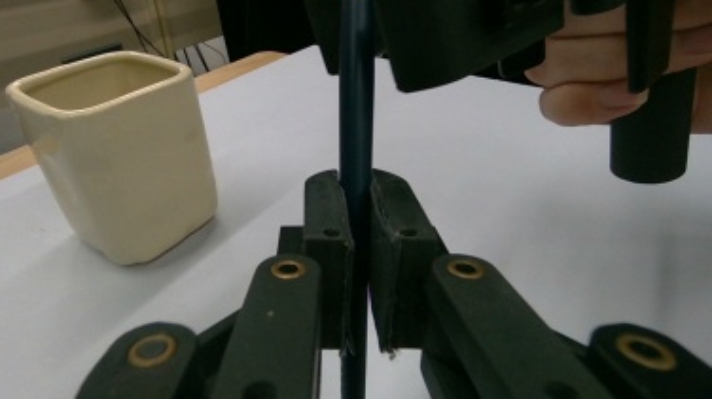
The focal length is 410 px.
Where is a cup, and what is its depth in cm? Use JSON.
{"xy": [108, 112], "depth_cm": 19.8}
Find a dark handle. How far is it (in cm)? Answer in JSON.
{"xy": [652, 131], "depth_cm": 16.0}
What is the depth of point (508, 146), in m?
0.358
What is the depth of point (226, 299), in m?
0.233
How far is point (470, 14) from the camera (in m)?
0.080
